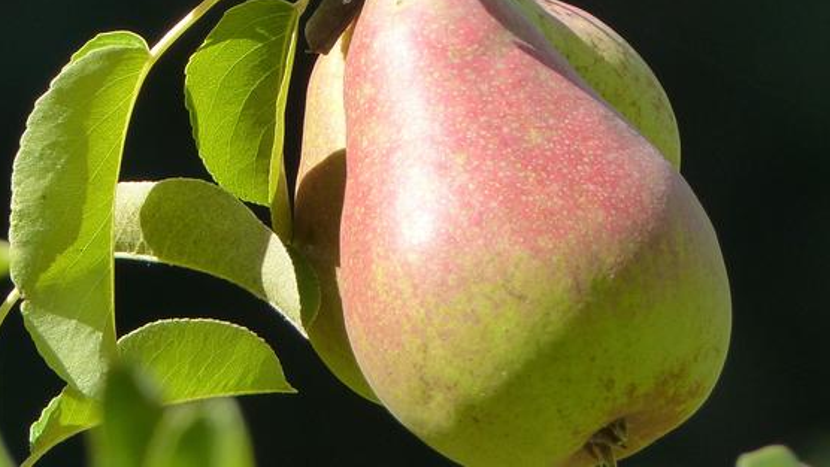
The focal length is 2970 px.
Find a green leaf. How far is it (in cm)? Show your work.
Position in the image: (75, 206)
Opposite edges: (57, 370), (93, 39)
Size in pixels = √((93 − 57)² + (370 − 39)²) = 333 px
True size ≈ 6.0 cm
Depth = focal length × true size ÷ size in pixels = 2970 × 6.0 ÷ 333 = 53.5 cm
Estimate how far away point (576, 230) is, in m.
0.493
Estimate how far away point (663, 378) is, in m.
0.504
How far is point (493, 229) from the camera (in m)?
0.492
